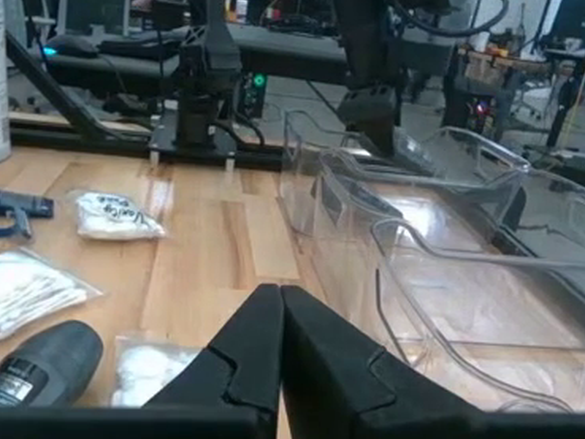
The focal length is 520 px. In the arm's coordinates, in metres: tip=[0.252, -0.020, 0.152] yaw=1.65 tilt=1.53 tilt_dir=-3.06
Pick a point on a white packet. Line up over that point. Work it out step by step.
White packet: pixel (0, 292)
Spot straight below the gripper: below the picture
Gap right in the picture ≈ -0.162 m
Gap up in the picture ≈ 0.219 m
Picture right, in the arm's axes = (cos(yaw), sin(yaw)) = (cos(1.65), sin(1.65)) = (-0.079, 0.997)
Picture up, in the arm's axes = (-sin(yaw), cos(yaw)) = (-0.997, -0.079)
Move = gap right × picture right + gap up × picture up = -0.162 × (-0.079, 0.997) + 0.219 × (-0.997, -0.079) = (-0.206, -0.179) m
New position = tip + move = (0.252, -0.020) + (-0.206, -0.179) = (0.046, -0.199) m
Length of the move = √((-0.206)² + (-0.179)²) = 0.273 m
Lined up already (within 0.02 m)? 0.273 ≥ 0.02, so no
